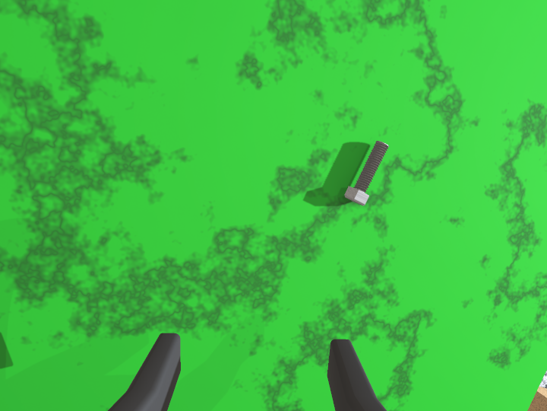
What is the projected distance from the fingertips to the bolt along the approach direction in m? Just the number.
Answer: 0.071
Determine how far the end effector tips are from point (105, 9). (Unit: m) Just the number.
Answer: 0.170
Point (82, 17) sideways from the fingers: how far in m?
Answer: left by 0.080
Give the along-axis distance from the fingertip plane to point (495, 157). (Unit: m) Just the number.
Answer: 0.099
I need to line up with the bolt. How far sideways in m?
Answer: right by 0.061
Which way to point (495, 157) from the tool tip, left or right?
Answer: right
